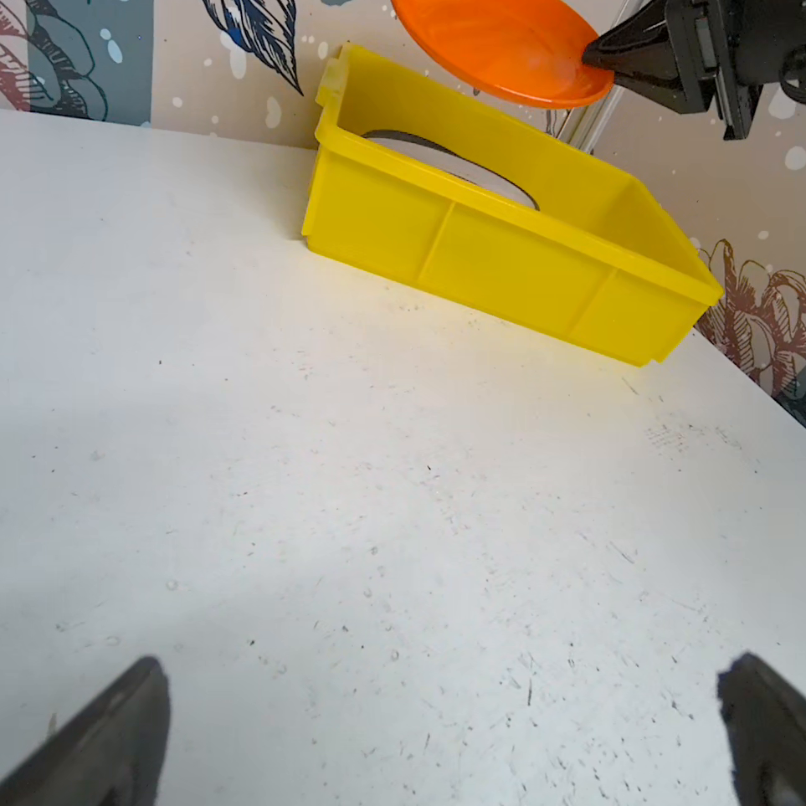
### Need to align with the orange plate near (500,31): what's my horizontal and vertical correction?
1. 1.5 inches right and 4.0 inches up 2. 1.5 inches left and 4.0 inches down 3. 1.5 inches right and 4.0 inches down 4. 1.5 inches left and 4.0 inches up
1.

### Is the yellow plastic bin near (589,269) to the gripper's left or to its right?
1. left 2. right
2.

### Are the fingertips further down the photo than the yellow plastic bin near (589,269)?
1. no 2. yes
2.

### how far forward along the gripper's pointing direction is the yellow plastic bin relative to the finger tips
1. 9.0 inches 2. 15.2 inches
2.

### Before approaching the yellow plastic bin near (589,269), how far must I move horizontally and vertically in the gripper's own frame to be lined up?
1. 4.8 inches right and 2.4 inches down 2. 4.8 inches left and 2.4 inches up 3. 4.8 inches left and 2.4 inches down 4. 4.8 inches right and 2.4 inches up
1.

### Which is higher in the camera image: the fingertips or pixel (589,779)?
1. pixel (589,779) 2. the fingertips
2.

